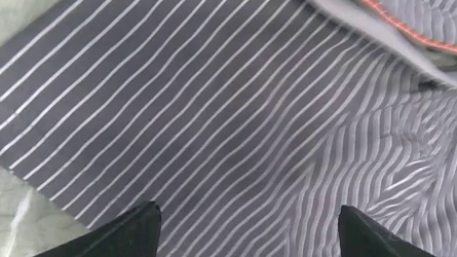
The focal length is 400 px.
Hey, can you tell whether the smooth grey waistband at (351, 13) is left or right of the gripper in this picture?
right
If the robot picked up the smooth grey waistband at (351, 13), which horizontal direction would it need to carry it to reach the fabric at (276, 121)?
left
From what you can see on screen, is the fabric at (276, 121) up or down from the smooth grey waistband at (351, 13)?
down
